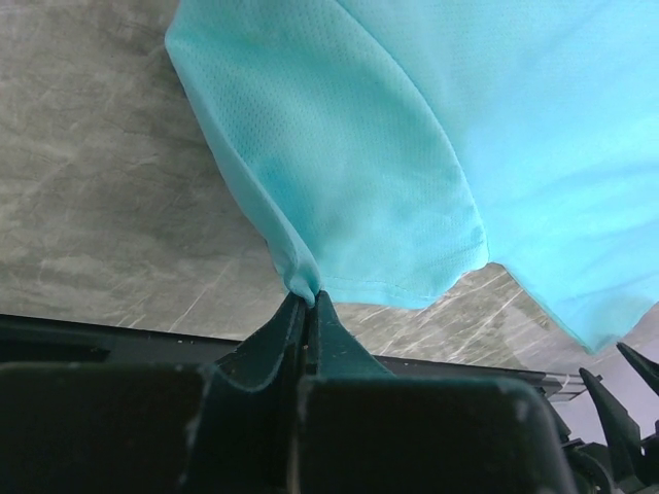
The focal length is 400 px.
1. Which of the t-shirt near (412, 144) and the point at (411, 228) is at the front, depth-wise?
t-shirt near (412, 144)
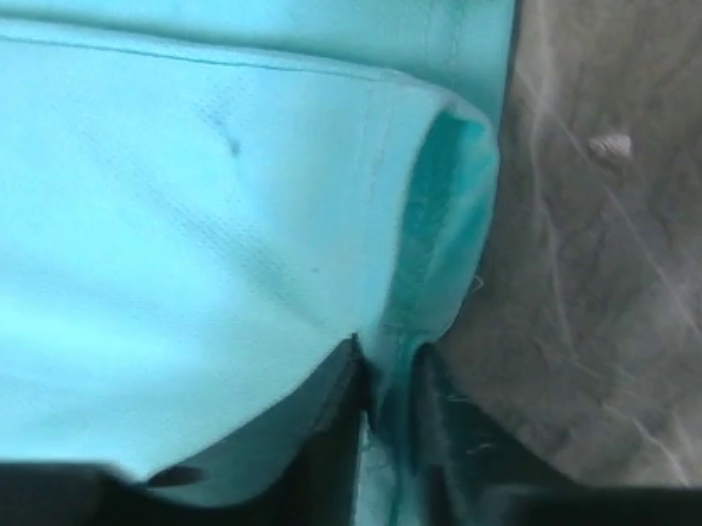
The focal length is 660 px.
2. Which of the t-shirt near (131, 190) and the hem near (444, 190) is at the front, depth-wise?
hem
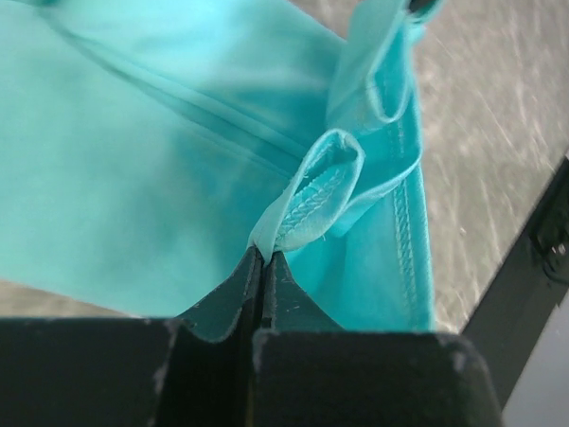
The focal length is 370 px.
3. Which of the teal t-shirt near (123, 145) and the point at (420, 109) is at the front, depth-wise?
teal t-shirt near (123, 145)
